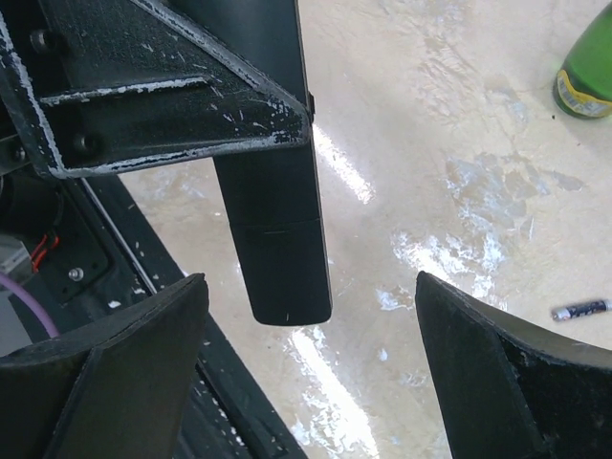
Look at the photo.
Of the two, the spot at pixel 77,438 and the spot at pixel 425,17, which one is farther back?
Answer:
The spot at pixel 425,17
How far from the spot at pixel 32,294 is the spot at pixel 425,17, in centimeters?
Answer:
49.0 cm
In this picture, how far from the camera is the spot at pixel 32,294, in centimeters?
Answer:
38.7 cm
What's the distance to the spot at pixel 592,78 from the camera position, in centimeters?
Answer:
28.1 cm
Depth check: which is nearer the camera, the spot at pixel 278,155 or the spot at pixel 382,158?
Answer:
The spot at pixel 278,155
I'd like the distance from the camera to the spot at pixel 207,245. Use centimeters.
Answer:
37.3 cm
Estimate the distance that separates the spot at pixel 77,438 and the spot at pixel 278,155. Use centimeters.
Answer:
10.0 cm
